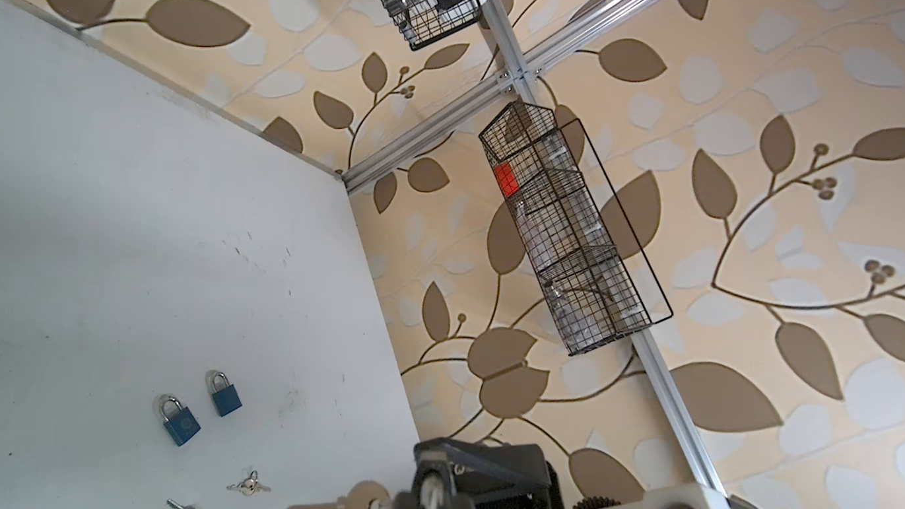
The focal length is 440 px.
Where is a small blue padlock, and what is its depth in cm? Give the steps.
Pixel: (179, 424)
Opposite edges: (161, 395), (190, 438)
Apparent size = sqrt((190 - 161)**2 + (438 - 395)**2) = 52 px
True size ~ 4.6 cm
Depth = focal length * true size / apparent size = 440 * 4.6 / 52 = 38.9 cm
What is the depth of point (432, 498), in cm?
9.2
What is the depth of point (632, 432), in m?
0.70
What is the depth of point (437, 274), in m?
0.88
